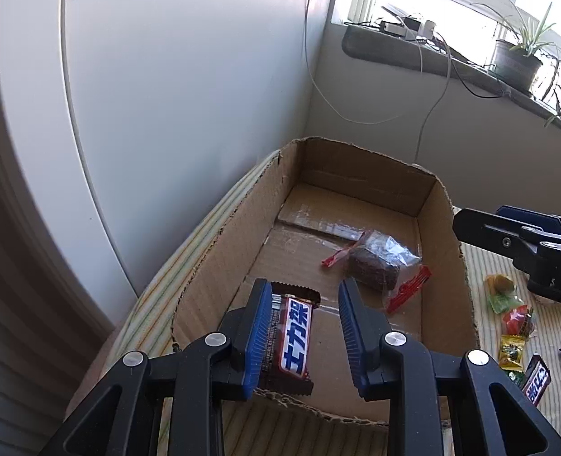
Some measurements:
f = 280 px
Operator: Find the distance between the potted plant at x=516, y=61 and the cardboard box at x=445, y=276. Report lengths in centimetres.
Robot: around 65.8 cm
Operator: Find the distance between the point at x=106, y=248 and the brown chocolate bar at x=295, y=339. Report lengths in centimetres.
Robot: around 13.9 cm
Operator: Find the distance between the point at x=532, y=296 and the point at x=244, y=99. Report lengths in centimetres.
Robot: around 43.5 cm
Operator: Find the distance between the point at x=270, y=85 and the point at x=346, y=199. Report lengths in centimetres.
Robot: around 20.8 cm
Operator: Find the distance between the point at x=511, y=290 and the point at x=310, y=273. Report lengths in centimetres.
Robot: around 21.9 cm
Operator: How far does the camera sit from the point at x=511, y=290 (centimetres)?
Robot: around 21.4 cm
